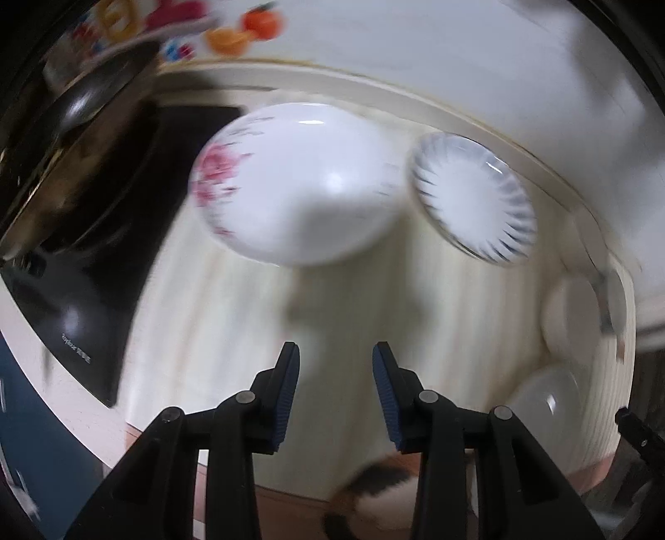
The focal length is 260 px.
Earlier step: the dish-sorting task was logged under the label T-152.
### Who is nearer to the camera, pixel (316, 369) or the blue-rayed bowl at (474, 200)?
Pixel (316, 369).

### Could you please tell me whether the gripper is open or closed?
The gripper is open.

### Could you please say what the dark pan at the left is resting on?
The black stove

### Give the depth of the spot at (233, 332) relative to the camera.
8.8 inches.

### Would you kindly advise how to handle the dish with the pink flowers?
Grip the rim gently; keep it level

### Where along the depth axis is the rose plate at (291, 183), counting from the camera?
10.0 inches.

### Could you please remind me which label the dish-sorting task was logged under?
The dish-sorting task was logged under the label T-152.

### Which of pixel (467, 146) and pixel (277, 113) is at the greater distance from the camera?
Pixel (467, 146).

